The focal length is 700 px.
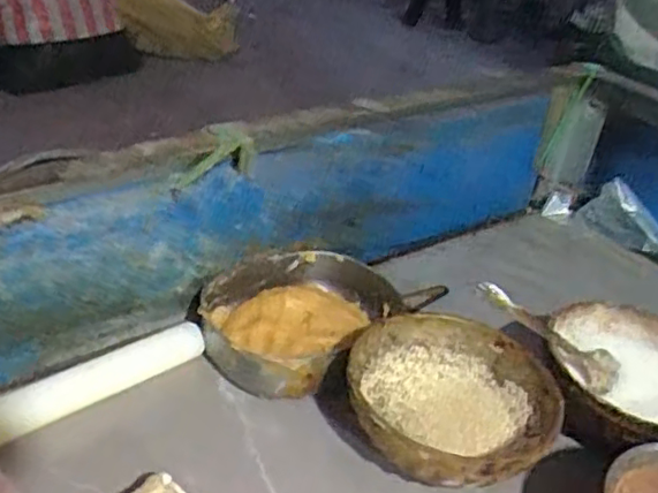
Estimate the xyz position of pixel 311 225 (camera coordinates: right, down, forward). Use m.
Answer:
(-0.017, -0.021, 0.685)

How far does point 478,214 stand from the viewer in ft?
2.752

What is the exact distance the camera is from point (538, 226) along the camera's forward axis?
0.896 m

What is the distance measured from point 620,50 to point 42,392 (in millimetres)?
1067

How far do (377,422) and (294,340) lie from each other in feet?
0.452

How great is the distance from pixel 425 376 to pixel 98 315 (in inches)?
10.61

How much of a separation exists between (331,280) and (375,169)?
0.117m

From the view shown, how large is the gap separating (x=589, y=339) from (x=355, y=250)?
0.244 m

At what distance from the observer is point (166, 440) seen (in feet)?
1.658

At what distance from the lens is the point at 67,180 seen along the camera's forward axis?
461 millimetres

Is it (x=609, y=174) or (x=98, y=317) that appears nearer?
(x=98, y=317)

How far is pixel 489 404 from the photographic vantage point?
54.3cm

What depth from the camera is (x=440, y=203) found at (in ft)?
2.533

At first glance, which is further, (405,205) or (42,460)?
(405,205)

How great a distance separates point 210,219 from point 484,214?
38.7 centimetres

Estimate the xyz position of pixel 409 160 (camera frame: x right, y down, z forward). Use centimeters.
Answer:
(8.1, -8.7, 70.8)

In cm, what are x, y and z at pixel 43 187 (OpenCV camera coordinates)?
(-18.5, -3.8, 45.4)

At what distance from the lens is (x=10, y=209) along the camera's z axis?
45.8 cm

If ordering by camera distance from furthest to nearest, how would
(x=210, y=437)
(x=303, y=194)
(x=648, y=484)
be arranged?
(x=303, y=194), (x=210, y=437), (x=648, y=484)

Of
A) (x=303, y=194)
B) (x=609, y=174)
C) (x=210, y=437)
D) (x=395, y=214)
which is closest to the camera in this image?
(x=210, y=437)

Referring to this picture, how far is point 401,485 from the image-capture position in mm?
503

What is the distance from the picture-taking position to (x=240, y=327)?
596 mm

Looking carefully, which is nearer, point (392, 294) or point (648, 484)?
point (648, 484)
